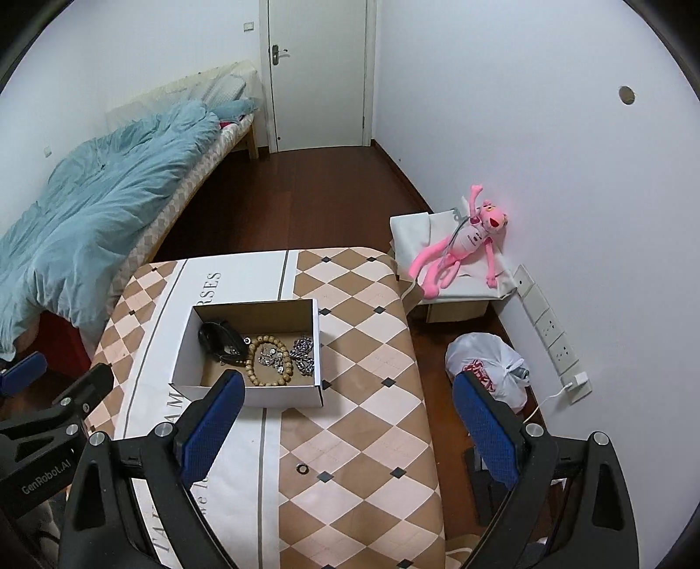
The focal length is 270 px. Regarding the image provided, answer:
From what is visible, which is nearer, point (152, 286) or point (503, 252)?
point (152, 286)

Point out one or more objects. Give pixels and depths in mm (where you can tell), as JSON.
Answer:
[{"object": "white cardboard box", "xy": [186, 345], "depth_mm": 304}, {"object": "pink plush toy", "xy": [460, 245], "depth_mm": 845}, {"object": "wooden bead bracelet", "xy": [252, 365]}, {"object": "table", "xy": [372, 350], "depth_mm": 376}, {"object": "silver chain", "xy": [304, 356]}, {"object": "white plastic bag", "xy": [490, 363], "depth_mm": 648}]

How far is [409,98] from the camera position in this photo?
1284 millimetres

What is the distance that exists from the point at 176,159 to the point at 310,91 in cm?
168.9

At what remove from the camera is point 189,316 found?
320 mm

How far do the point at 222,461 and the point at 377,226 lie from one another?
1.30 meters

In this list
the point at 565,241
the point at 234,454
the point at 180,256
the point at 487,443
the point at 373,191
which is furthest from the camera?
the point at 373,191

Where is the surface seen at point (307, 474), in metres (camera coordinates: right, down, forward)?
(-0.047, 0.204, 0.262)

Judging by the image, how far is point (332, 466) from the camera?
0.885 ft

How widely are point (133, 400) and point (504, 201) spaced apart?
1.07m

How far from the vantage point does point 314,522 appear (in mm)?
222

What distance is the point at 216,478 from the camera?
0.25 meters

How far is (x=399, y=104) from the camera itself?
4.762 ft

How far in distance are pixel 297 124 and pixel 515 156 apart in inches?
80.11

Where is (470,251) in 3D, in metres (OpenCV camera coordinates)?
(0.414, -0.160, 0.843)

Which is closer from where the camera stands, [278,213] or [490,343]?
[490,343]

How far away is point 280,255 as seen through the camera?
51.0 cm

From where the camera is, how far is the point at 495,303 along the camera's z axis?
88.0 centimetres
